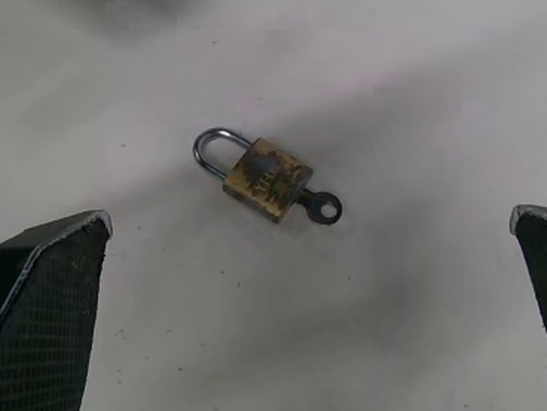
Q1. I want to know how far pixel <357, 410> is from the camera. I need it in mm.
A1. Estimated at 163 millimetres.

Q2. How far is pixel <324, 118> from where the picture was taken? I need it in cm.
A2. Somewhere near 22 centimetres.

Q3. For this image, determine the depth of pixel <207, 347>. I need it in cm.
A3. It's roughly 17 centimetres from the lens.

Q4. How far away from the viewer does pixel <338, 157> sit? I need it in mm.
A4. About 212 millimetres from the camera.

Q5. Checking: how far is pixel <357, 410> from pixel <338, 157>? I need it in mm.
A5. It comes to 89 millimetres.

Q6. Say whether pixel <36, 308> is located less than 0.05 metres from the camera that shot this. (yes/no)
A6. No

